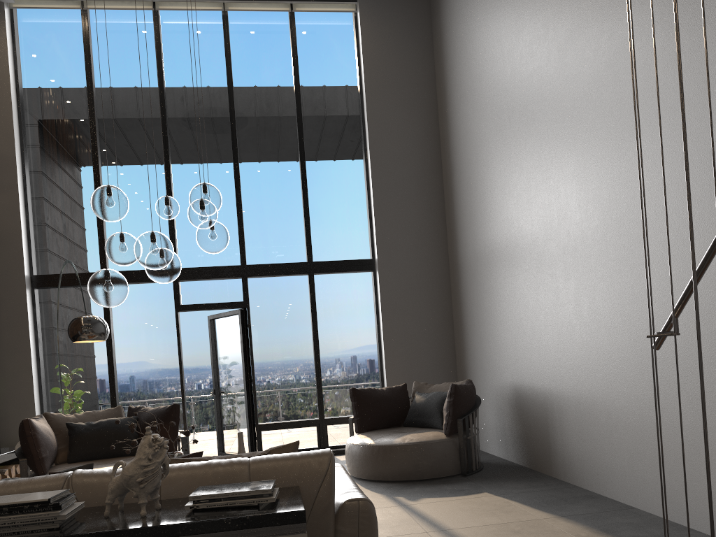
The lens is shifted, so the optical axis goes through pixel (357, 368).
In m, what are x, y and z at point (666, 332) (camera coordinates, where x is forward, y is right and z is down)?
(2.12, 1.06, -0.12)

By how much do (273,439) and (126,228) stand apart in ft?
10.7

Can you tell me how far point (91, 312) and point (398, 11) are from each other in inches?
219

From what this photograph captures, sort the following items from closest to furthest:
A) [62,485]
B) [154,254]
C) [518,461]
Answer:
1. [62,485]
2. [154,254]
3. [518,461]

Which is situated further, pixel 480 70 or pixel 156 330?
pixel 156 330

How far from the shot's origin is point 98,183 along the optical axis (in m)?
7.59

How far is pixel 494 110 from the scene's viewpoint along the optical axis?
6204 millimetres

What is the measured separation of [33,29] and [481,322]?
659 centimetres

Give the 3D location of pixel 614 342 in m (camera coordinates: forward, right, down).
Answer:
(4.37, 1.84, -0.18)

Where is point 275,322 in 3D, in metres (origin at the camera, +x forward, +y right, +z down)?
(8.00, -1.08, -0.59)

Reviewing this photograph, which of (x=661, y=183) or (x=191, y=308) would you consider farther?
(x=191, y=308)

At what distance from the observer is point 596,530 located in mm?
3810

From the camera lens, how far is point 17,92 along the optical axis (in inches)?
294

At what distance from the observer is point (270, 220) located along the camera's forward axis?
8.00m

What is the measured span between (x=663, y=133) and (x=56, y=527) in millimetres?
3816

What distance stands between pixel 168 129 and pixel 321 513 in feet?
22.8

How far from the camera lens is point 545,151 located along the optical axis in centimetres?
520

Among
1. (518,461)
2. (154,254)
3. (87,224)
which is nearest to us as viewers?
(154,254)

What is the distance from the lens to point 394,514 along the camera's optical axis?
456 centimetres

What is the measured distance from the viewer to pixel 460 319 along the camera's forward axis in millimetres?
7778

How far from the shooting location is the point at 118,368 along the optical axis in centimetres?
771

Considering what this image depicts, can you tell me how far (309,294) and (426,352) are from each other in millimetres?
1720

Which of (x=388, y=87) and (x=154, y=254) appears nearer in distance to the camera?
(x=154, y=254)
